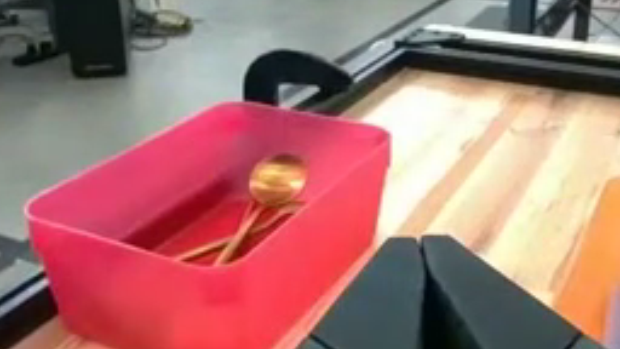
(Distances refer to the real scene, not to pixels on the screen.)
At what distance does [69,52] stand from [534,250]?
357.4cm

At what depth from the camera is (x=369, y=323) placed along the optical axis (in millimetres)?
77

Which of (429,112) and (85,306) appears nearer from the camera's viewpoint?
(85,306)

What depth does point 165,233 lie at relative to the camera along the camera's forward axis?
1.593ft

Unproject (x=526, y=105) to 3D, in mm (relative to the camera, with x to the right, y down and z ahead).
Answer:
(198, -63, 701)

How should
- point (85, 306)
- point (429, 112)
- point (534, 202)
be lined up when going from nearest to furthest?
1. point (85, 306)
2. point (534, 202)
3. point (429, 112)

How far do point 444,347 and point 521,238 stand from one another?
1.369ft

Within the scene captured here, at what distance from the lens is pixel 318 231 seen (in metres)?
0.398

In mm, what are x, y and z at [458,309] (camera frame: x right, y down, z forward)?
(16, 14, 82)

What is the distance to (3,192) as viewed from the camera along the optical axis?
2.544 metres

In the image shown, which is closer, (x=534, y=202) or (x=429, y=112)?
(x=534, y=202)

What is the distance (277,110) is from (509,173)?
0.183 m

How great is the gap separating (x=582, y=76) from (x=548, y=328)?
708 mm

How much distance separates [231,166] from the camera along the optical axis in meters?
0.530

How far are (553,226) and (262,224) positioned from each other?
18.5 centimetres

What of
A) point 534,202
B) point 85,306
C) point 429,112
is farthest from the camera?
point 429,112

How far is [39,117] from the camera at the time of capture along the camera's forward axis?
10.425 feet

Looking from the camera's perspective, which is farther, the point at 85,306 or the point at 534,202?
the point at 534,202

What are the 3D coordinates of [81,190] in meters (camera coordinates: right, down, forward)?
(-0.120, 0.008, 0.422)

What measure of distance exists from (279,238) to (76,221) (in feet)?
0.417

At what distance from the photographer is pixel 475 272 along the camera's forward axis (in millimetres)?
91

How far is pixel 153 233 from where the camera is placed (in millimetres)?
477

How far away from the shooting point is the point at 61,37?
3728 mm
